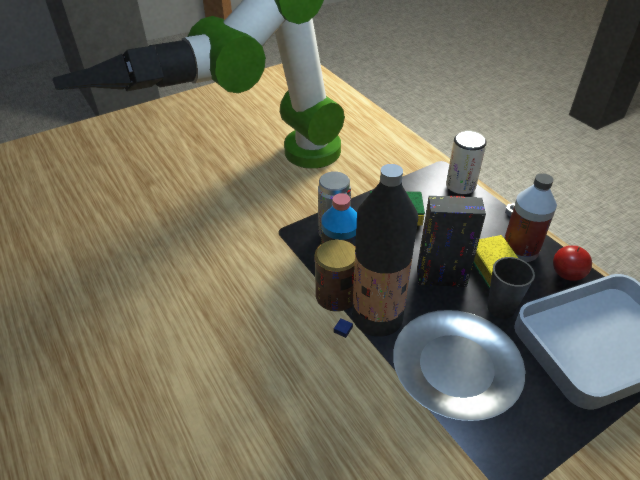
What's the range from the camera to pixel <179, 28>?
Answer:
336.9 cm
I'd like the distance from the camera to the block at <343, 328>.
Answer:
91.4 cm
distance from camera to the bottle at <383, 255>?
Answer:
78.3 cm
